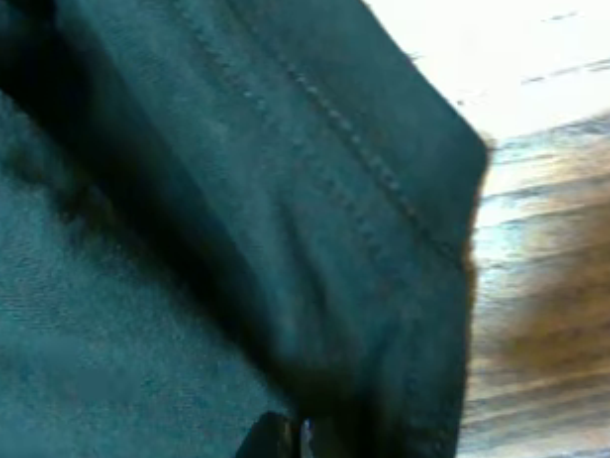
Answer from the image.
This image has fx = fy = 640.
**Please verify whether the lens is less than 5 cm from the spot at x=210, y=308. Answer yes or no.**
No.

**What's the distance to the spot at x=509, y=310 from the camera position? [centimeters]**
11.2

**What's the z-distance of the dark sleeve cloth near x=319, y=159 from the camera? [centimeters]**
11.3

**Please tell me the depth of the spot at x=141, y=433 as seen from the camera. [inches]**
5.1

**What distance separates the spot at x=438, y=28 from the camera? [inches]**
4.3

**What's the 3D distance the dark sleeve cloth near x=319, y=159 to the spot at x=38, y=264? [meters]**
0.059

